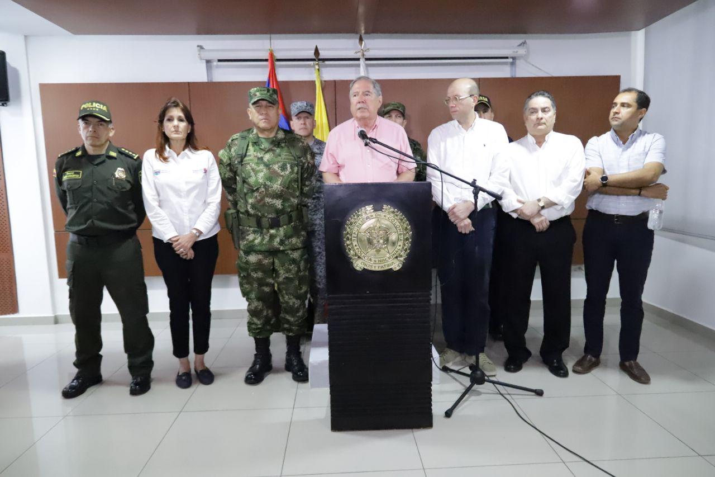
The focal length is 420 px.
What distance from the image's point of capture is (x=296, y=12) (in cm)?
329

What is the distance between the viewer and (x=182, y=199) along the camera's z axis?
2588 mm

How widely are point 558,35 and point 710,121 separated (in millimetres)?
1490

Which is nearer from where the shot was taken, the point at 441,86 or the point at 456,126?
the point at 456,126

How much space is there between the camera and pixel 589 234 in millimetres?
2773

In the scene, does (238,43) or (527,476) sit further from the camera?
(238,43)

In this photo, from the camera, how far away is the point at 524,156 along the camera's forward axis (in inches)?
106

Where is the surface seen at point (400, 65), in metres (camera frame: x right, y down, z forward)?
(0.40, -1.62, 3.94)

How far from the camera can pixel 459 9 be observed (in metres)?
3.30

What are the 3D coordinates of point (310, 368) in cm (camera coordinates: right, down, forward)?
(-30, 82, 265)

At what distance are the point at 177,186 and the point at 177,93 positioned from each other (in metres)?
1.61

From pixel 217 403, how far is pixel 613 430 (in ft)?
7.09

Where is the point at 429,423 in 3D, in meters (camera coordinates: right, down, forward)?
(0.37, 0.94, 2.15)

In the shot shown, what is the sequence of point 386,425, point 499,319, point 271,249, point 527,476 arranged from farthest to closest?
point 499,319, point 271,249, point 386,425, point 527,476

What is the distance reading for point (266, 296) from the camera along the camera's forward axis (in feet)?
8.87

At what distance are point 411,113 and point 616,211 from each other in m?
1.89

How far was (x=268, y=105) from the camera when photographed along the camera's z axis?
260 cm

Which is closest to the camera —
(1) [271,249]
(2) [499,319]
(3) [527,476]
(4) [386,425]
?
(3) [527,476]

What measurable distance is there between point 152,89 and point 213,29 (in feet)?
2.46

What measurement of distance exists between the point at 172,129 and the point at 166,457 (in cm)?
180

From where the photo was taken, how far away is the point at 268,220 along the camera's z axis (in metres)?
2.60

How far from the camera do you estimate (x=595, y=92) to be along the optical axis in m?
3.88
